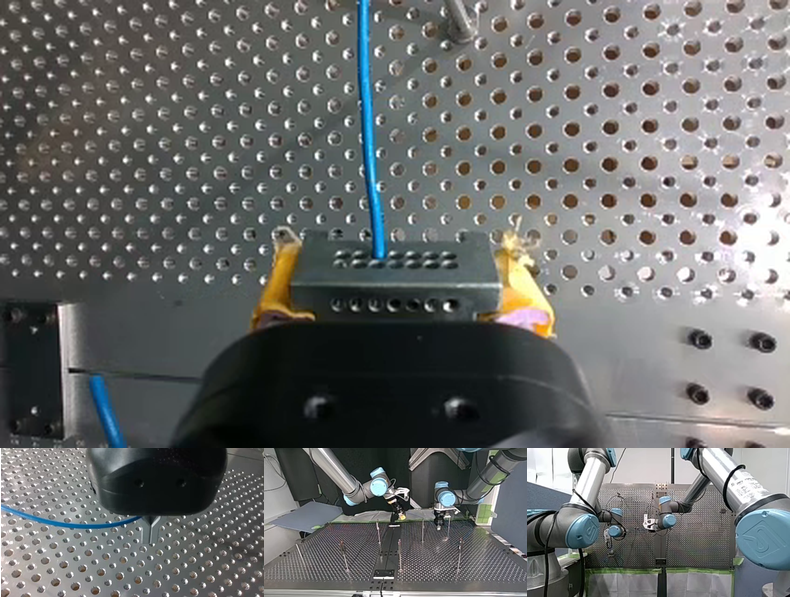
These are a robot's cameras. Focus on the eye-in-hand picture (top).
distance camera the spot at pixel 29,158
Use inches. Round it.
I'd estimate 16 in.
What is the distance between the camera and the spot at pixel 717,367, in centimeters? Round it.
30 cm, roughly.
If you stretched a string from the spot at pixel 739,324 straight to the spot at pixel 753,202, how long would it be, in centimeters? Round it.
Looks like 6 cm.
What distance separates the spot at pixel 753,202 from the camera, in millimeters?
I'd estimate 295 mm.
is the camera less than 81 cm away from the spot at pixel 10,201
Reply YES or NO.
YES
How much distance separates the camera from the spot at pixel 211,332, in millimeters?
Estimated at 375 mm.
